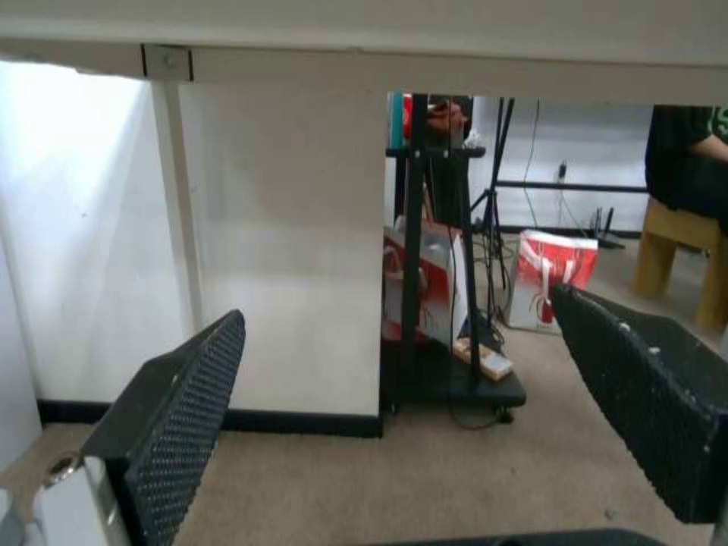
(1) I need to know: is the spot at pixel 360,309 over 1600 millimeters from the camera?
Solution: no
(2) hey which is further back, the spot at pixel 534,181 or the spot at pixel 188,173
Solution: the spot at pixel 534,181
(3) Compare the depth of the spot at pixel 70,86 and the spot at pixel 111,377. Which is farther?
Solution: the spot at pixel 111,377
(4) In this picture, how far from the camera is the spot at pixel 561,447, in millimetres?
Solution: about 1005 millimeters
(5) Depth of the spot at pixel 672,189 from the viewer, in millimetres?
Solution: about 1678 millimeters
